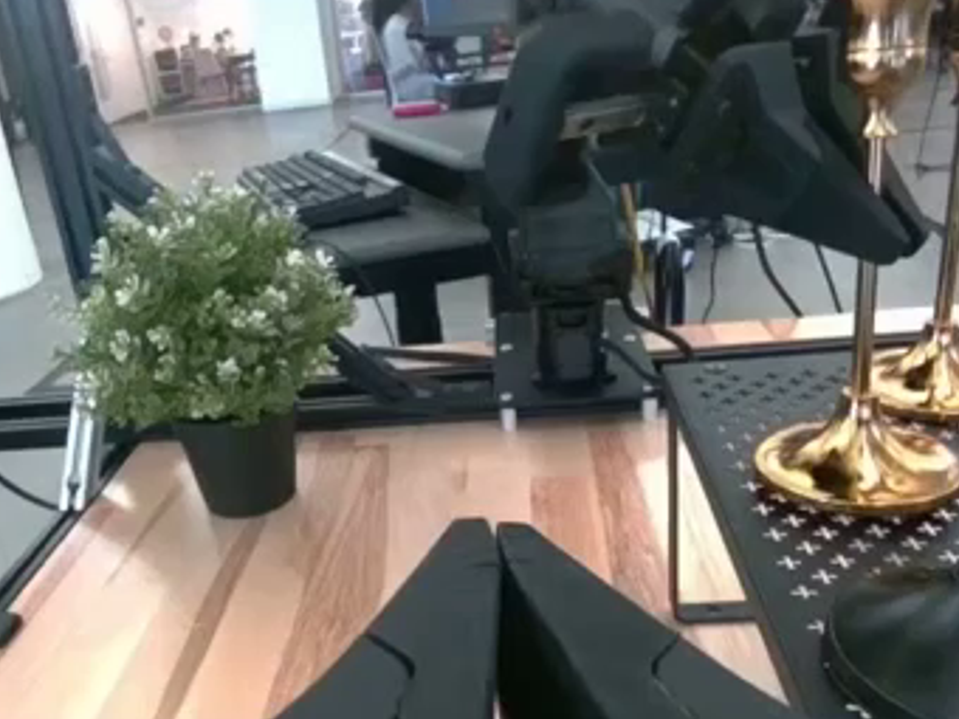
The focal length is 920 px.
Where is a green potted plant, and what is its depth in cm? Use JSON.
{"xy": [215, 308], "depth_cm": 54.2}
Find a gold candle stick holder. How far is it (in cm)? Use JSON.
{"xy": [853, 466], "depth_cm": 31.3}
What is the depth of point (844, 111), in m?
0.302
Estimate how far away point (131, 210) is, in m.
0.677
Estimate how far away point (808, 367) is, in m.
0.418
